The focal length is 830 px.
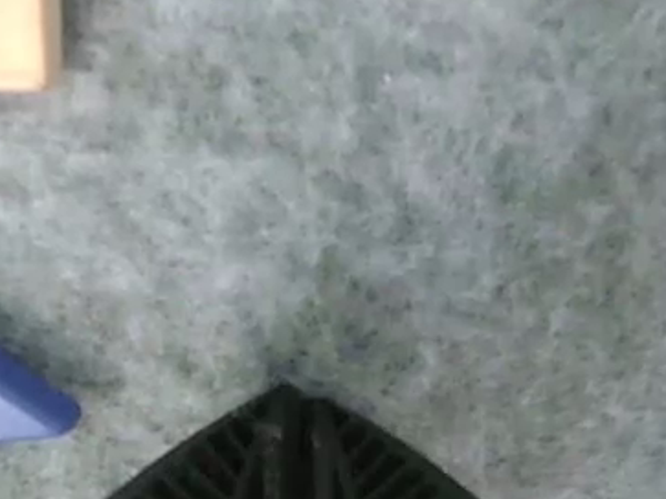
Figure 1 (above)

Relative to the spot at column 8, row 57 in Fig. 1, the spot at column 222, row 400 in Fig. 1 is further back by 2.4cm.
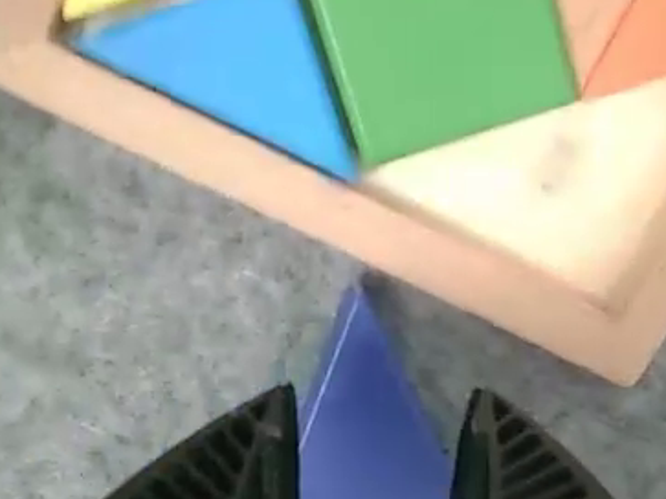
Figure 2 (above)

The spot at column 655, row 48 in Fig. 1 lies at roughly 11.4cm from the camera.
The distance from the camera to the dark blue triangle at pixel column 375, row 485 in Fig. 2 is 15.4cm.
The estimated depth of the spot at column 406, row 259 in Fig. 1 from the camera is 12.0cm.
